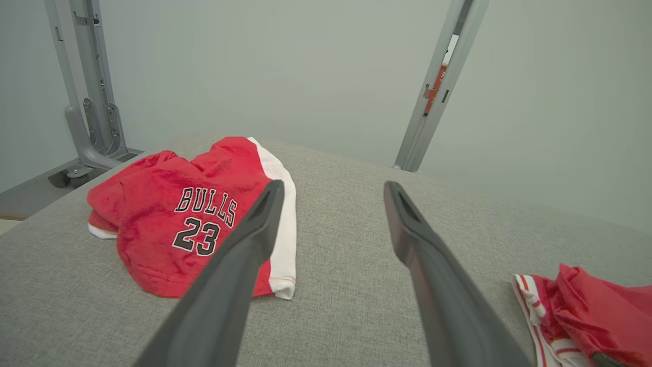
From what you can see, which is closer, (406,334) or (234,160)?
(406,334)

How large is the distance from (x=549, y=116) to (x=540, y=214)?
406mm

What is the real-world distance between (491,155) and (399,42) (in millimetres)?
438

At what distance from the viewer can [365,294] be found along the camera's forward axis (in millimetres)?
231

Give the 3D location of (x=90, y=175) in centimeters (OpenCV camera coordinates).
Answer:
(-77.9, -0.1, 79.6)

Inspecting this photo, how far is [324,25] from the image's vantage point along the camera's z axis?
659 mm

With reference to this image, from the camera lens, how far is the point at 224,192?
0.819ft

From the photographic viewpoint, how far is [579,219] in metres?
0.47

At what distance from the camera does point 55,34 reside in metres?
0.62

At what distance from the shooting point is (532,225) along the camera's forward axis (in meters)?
0.39

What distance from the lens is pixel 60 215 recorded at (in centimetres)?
25.6

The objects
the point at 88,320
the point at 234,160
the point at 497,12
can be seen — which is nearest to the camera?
the point at 88,320

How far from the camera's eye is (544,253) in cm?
33.0

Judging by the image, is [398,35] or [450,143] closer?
[398,35]

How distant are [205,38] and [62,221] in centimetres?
64.3

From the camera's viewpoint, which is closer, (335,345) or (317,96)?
(335,345)

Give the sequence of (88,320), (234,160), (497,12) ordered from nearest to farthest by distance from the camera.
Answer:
(88,320) < (234,160) < (497,12)

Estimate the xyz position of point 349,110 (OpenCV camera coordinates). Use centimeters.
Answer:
(7.2, -19.8, 75.7)

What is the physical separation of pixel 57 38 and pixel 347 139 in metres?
0.86

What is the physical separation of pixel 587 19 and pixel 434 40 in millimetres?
362

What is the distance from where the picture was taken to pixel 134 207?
20.5 cm

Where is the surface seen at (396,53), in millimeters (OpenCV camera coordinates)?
(191, -330, 670)

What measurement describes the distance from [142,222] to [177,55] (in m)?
0.73
